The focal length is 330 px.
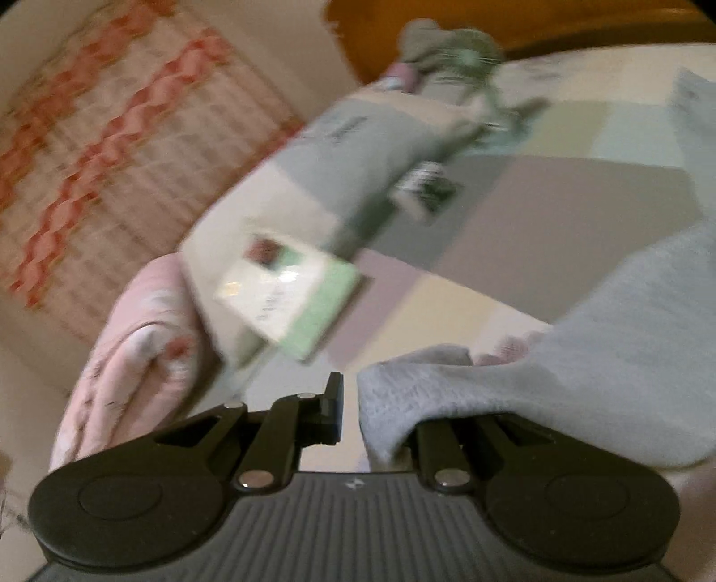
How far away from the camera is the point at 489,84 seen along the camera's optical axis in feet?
1.394

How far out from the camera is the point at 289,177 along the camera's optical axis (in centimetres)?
59.1

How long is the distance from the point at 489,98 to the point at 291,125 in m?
1.922

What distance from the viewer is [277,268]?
0.548 meters

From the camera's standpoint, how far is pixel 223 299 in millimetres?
582

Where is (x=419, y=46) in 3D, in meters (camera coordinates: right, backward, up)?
(0.186, -0.729, 0.726)

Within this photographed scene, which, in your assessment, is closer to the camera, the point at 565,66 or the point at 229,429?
the point at 229,429

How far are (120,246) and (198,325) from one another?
1648 millimetres

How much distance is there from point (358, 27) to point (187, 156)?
1.362m

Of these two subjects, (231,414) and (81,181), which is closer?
(231,414)

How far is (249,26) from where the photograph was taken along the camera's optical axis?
5.430 ft

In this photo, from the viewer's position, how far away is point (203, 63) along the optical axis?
163.6 cm

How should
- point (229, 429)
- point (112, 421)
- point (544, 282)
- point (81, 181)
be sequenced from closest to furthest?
point (229, 429) < point (544, 282) < point (112, 421) < point (81, 181)

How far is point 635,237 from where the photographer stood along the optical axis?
0.229 metres

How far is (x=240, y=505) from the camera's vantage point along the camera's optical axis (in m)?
0.052

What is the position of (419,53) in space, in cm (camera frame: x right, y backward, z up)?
(18.4, -73.6, 70.1)

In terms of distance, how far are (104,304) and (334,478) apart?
245.0 centimetres
